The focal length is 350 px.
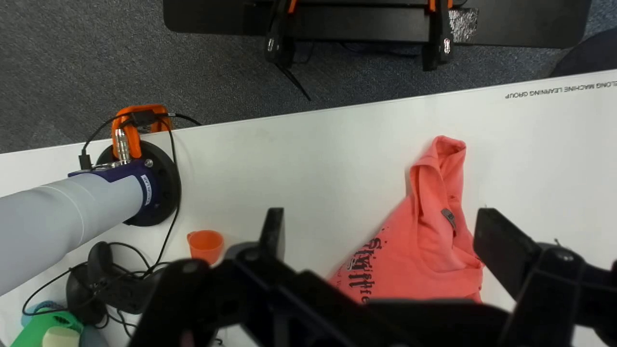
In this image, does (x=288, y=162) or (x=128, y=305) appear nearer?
(x=288, y=162)

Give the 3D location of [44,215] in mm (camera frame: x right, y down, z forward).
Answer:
(-306, 47, 408)

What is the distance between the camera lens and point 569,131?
51.8cm

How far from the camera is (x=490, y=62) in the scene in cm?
119.6

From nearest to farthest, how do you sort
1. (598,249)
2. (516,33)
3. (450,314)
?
(450,314)
(516,33)
(598,249)

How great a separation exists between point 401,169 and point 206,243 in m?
0.36

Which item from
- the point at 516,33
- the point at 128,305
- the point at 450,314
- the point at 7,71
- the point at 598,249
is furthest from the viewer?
the point at 7,71

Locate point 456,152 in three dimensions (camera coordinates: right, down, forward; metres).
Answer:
(0.216, -0.033, 0.523)

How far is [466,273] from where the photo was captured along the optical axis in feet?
1.82

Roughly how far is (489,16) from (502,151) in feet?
0.64

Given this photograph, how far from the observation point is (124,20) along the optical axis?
135.4cm

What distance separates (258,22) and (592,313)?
53.3 centimetres

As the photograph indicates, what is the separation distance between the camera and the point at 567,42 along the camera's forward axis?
48.1 centimetres

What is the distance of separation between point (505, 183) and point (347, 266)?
0.28 m

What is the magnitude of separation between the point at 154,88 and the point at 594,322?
1.53m

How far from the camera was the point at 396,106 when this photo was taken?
546 mm

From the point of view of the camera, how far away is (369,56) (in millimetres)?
1243

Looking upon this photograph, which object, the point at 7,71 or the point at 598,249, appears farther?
the point at 7,71

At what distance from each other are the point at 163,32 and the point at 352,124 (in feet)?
3.61

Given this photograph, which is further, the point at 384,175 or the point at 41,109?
the point at 41,109

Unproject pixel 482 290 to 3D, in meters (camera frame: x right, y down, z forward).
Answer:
(0.288, 0.194, 0.592)

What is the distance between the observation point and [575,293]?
0.295ft

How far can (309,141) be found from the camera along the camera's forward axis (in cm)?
58.1
